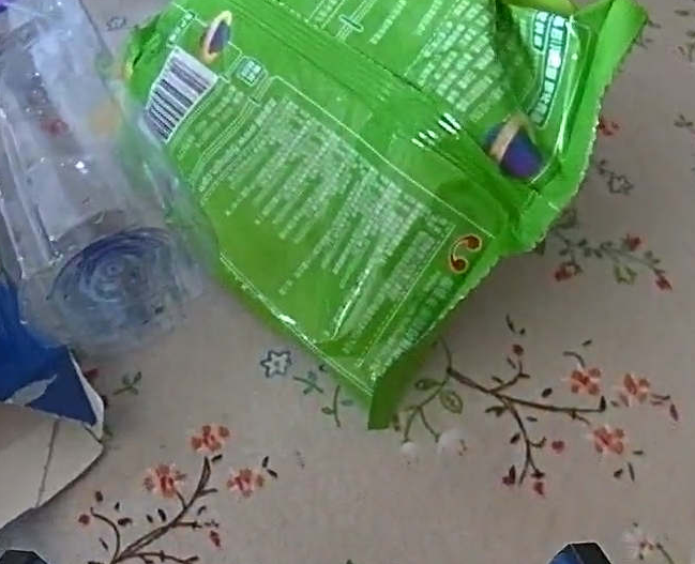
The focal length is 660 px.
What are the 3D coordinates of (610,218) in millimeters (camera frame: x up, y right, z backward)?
(22, 88, -249)

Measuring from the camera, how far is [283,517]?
0.196 meters

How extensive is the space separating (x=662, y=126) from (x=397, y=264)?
141 mm

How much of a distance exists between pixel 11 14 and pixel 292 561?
0.205 m

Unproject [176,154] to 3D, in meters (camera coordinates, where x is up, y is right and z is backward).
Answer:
(0.042, -0.055, -0.244)

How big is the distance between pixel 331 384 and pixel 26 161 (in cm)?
10.9

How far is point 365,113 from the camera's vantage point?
21.9 cm

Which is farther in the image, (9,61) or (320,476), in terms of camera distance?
(9,61)

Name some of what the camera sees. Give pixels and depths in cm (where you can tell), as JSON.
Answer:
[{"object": "green snack bag", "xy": [369, 130], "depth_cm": 21.7}, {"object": "clear plastic bottle", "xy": [57, 153]}]

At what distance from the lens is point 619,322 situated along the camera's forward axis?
226mm

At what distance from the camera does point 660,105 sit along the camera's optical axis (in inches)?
11.11

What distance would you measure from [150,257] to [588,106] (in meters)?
0.125

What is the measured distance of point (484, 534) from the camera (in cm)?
19.0

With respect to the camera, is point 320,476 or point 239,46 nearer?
point 320,476

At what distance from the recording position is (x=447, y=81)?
207 millimetres

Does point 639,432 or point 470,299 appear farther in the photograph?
point 470,299

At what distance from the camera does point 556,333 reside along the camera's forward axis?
0.225 metres

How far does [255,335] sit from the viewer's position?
9.02 inches
